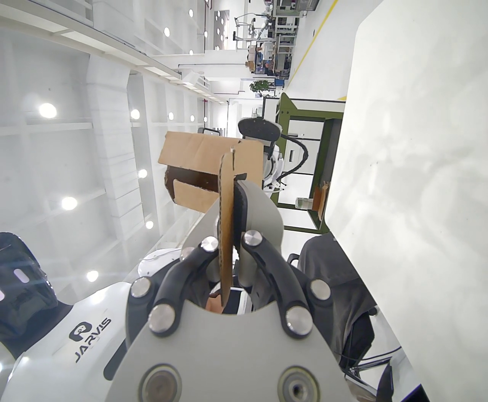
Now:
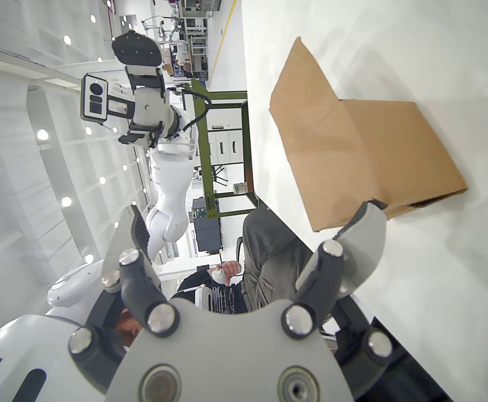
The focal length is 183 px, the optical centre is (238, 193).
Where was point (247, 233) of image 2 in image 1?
[305, 256]
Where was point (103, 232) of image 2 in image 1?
[165, 205]
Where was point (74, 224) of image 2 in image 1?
[145, 193]
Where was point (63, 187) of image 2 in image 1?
[143, 160]
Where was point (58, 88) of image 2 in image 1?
[154, 75]
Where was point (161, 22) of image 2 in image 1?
[253, 19]
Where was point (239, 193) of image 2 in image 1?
[301, 207]
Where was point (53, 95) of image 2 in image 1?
[149, 81]
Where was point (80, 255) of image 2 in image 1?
[144, 220]
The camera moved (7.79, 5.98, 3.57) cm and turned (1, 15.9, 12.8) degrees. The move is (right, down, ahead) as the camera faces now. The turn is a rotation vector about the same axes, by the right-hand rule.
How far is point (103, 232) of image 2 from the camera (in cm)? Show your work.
Same point in image 1: (165, 205)
Lens distortion: small
Corrected for the turn = (165, 205) rotated by (-1, -15.9, -12.8) degrees = (103, 235)
Shift in y = 235 - 232 = 3 px, too small to triangulate
Estimated depth ≈ 509.1 cm
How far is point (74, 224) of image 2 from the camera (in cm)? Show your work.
Same point in image 1: (145, 193)
Lens distortion: too large to triangulate
Estimated depth ≈ 429.5 cm
